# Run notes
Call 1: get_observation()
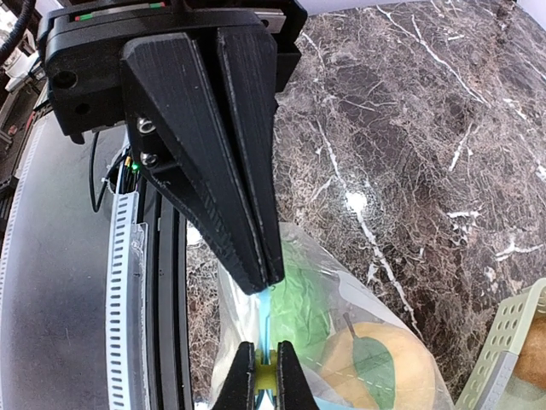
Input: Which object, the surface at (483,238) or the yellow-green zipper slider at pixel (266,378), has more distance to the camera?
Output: In terms of distance to the camera, between the surface at (483,238) and the yellow-green zipper slider at pixel (266,378) the larger belongs to the surface at (483,238).
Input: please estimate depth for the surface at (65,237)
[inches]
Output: Measured from the camera, the surface at (65,237) is 15.9 inches away.
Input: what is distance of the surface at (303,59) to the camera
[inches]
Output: Seen from the camera, the surface at (303,59) lies at a depth of 16.2 inches.
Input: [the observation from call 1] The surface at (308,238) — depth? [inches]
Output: The surface at (308,238) is at a depth of 11.7 inches.
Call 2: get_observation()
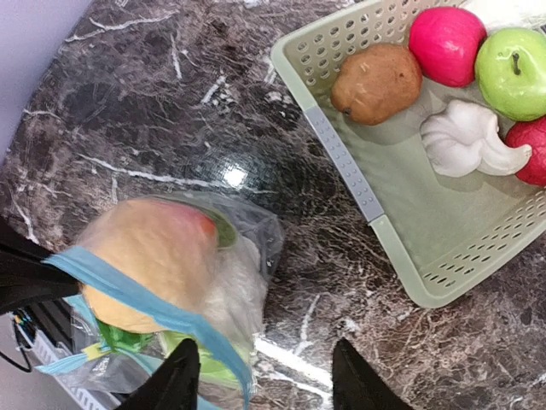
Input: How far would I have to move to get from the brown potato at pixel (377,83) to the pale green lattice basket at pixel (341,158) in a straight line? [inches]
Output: The estimated distance from the pale green lattice basket at pixel (341,158) to the brown potato at pixel (377,83) is 3.2 inches.
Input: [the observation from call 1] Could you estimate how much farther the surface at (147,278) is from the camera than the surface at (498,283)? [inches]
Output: From the viewpoint, the surface at (147,278) is farther than the surface at (498,283) by approximately 4.3 inches.
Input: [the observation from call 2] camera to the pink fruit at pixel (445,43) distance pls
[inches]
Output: From where the picture was taken, the pink fruit at pixel (445,43) is about 7.1 inches away.
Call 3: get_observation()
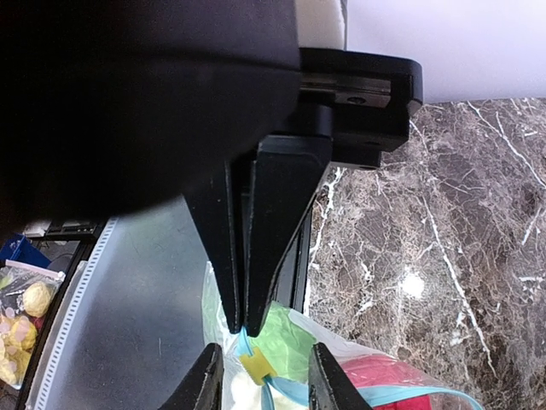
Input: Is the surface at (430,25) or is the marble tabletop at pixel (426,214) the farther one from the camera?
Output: Looking at the surface at (430,25) and the marble tabletop at pixel (426,214), the one further back is the surface at (430,25).
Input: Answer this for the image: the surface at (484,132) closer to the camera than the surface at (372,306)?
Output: no
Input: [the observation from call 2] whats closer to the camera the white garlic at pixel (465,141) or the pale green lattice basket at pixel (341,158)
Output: Between the white garlic at pixel (465,141) and the pale green lattice basket at pixel (341,158), the one that comes first in depth is the pale green lattice basket.
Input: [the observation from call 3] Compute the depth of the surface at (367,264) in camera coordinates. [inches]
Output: The range from the camera to the surface at (367,264) is 14.8 inches.
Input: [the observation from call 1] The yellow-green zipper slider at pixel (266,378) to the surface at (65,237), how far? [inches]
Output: The distance of the yellow-green zipper slider at pixel (266,378) from the surface at (65,237) is about 18.1 inches.
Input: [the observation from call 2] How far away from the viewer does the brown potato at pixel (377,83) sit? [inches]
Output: From where the picture was taken, the brown potato at pixel (377,83) is about 7.8 inches away.
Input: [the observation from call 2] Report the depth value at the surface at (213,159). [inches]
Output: The camera sees the surface at (213,159) at a depth of 11.2 inches.
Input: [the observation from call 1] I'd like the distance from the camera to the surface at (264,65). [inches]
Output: From where the picture was taken, the surface at (264,65) is about 3.3 inches away.
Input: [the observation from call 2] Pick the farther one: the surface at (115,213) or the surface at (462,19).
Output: Comparing the surface at (115,213) with the surface at (462,19), the object at greater depth is the surface at (462,19).
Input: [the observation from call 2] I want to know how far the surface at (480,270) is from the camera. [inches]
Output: From the lens, the surface at (480,270) is about 5.4 inches away.
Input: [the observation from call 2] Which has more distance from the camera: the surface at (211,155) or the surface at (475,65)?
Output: Out of the surface at (475,65) and the surface at (211,155), the one further from the camera is the surface at (211,155).
